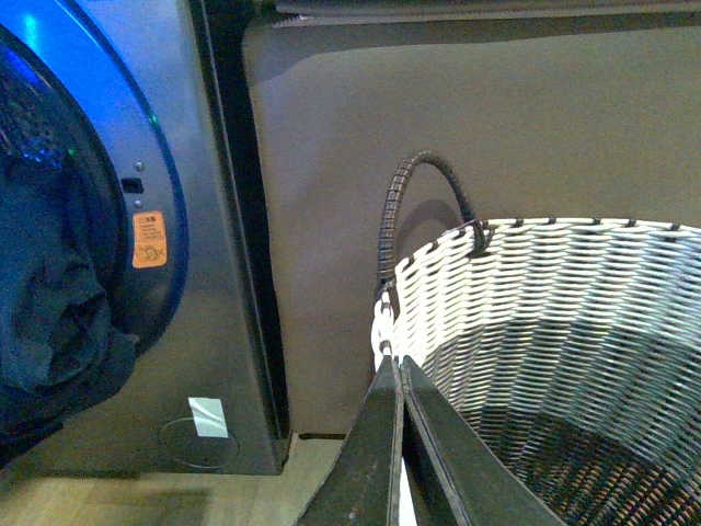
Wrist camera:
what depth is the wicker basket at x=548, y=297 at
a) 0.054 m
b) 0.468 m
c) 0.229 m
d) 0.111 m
b)
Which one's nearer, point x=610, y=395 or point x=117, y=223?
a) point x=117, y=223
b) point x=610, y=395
a)
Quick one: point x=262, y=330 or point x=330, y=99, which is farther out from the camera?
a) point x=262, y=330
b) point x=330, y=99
a)
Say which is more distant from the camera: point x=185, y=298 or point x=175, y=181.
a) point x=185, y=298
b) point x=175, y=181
a)
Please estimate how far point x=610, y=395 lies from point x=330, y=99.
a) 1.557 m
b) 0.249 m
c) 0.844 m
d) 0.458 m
d)
